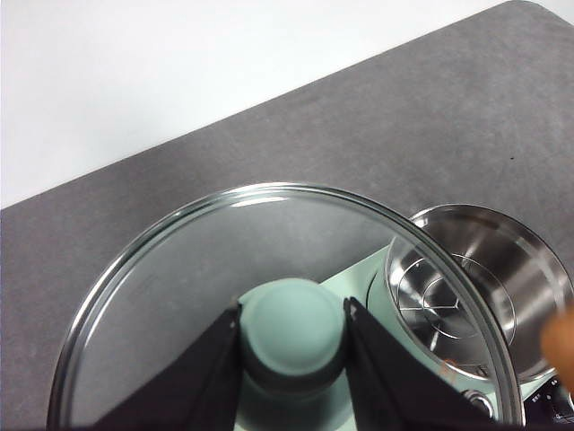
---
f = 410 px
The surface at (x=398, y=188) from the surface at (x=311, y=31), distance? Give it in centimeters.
25.9 centimetres.
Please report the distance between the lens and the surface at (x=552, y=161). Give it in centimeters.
60.1 centimetres.
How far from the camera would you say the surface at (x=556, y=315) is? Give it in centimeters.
33.8 centimetres.
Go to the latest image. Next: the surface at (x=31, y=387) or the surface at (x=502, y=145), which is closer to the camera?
The surface at (x=31, y=387).
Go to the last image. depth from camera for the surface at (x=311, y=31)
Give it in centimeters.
59.4 centimetres.
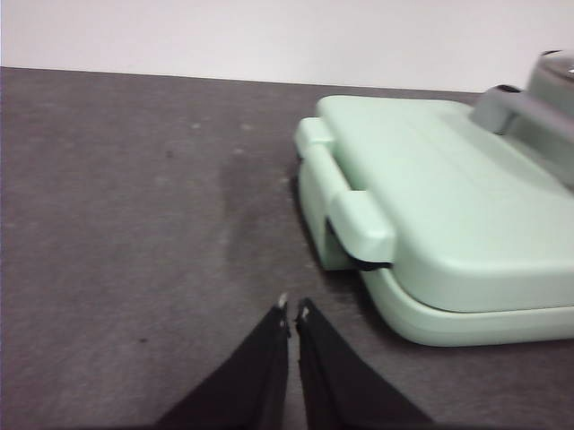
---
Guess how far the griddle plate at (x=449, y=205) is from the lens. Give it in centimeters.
24.6 centimetres.
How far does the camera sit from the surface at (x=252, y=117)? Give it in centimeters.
55.6 centimetres.
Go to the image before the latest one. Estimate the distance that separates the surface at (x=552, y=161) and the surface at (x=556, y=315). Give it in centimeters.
35.0 centimetres.
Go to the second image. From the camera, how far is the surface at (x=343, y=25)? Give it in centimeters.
67.2 centimetres.
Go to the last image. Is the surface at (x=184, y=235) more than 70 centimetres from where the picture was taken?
No.
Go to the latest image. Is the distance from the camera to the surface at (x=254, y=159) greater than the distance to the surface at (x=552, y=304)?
Yes.
